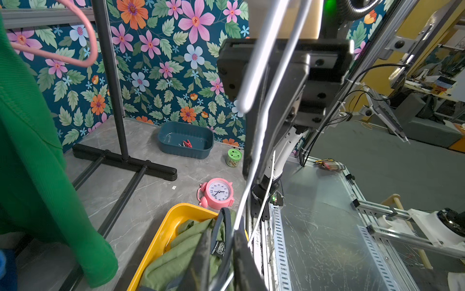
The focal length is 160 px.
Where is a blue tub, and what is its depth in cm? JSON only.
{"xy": [175, 132], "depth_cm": 85.0}
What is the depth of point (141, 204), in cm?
55.0
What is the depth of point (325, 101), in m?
0.151
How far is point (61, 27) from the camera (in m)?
0.525
